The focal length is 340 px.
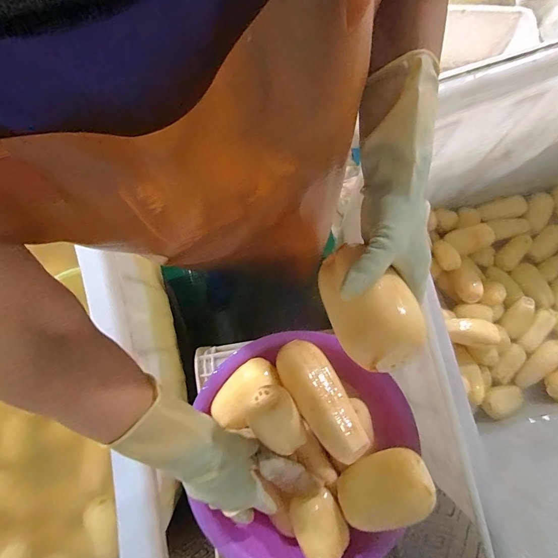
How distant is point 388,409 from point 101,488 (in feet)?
2.045

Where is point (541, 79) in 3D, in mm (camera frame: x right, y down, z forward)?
(487, -369, 630)

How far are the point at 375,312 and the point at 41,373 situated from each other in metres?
0.267

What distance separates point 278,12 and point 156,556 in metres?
0.652

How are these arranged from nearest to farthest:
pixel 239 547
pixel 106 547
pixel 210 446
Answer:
pixel 210 446 → pixel 239 547 → pixel 106 547

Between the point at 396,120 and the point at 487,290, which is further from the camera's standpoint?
the point at 487,290

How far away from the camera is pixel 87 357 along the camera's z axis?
28.7 centimetres

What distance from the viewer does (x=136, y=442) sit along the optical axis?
1.067 feet

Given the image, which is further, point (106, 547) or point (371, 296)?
point (106, 547)

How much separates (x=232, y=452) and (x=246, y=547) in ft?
0.642

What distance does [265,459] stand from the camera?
0.484 m

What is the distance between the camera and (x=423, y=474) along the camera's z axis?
1.480 ft

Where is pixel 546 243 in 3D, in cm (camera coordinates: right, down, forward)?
(83.9, -11.0, 106.7)

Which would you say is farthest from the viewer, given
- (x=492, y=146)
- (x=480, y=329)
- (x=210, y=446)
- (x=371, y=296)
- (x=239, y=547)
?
(x=480, y=329)

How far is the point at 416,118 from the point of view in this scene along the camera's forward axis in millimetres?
297

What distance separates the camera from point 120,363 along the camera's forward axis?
1.027 feet

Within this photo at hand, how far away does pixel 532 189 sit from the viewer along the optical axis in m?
1.076

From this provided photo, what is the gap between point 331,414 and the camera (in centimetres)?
44.9

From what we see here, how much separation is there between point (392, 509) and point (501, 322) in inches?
31.29

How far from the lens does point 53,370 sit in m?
0.262

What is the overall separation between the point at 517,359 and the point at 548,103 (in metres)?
0.686

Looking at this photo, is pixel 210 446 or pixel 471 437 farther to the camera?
pixel 471 437

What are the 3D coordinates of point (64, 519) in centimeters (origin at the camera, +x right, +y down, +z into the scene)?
(-46.6, 52.3, 74.0)
